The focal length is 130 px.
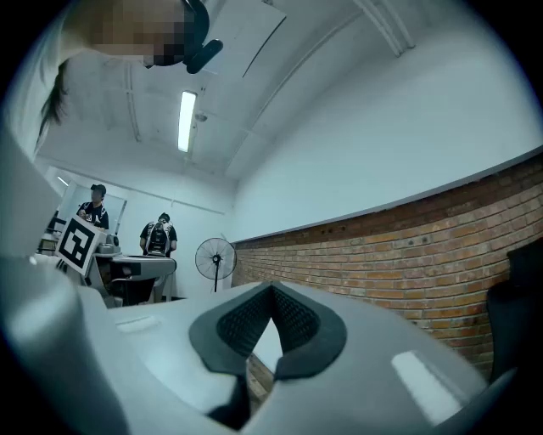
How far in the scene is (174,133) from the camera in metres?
2.164

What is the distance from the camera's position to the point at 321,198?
1053mm

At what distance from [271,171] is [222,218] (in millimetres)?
1915

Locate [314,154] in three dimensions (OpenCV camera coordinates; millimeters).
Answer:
(465, -663, 1246)

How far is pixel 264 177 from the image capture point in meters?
2.165

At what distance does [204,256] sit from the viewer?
249.1cm

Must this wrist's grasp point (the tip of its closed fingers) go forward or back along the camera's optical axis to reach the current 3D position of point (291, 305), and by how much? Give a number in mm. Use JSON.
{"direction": "back", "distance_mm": 26}

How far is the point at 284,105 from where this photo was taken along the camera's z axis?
5.265ft

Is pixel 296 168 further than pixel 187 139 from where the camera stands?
No

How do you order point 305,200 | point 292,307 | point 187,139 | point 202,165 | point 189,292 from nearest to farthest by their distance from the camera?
point 292,307, point 305,200, point 187,139, point 189,292, point 202,165

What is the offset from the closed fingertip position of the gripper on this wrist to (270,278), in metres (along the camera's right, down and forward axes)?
(0.002, 0.763, 1.486)

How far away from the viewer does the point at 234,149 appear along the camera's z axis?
2653 millimetres

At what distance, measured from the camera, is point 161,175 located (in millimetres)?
2509

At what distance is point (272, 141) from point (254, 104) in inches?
30.15

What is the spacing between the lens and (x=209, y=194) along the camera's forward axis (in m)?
3.141

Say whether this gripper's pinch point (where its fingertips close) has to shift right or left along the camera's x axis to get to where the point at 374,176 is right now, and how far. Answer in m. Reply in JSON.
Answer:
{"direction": "right", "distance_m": 0.698}

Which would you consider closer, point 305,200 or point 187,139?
point 305,200

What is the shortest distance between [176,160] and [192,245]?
2.254 m

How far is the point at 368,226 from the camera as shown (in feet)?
2.575

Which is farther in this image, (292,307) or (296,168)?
(296,168)

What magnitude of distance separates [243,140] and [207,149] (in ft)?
3.160

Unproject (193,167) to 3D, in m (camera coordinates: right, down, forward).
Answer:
(-2.077, -1.303, 3.004)

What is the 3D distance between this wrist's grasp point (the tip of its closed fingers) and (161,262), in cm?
17.6

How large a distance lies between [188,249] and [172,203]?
1140 millimetres

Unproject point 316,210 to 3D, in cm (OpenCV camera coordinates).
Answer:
(39.4, -5.4, 107.3)

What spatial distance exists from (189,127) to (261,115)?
1192 mm

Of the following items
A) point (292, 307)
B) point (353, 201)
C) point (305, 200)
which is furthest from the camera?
point (305, 200)
